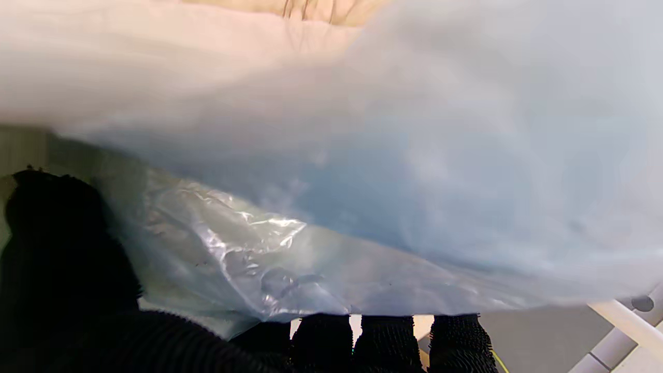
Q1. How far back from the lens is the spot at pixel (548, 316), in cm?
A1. 27.7cm

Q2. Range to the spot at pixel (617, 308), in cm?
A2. 26.8cm

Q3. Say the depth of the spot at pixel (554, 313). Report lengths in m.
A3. 0.277m

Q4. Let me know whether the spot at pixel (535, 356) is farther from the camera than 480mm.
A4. no

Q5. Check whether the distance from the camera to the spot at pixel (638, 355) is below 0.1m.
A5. no

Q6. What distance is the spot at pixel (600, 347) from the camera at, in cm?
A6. 25.4cm

